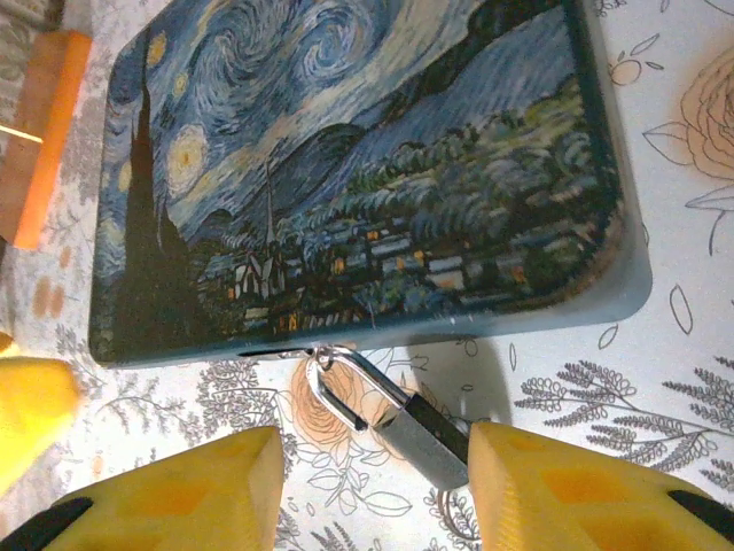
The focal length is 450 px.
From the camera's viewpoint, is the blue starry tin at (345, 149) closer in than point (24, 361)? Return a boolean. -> True
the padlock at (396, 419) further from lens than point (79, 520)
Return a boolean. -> True
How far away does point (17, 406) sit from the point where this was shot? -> About 14.1 cm.
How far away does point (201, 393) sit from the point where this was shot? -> About 24.1 cm.
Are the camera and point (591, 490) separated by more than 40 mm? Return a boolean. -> True
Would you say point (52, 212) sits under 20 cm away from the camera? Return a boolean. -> False
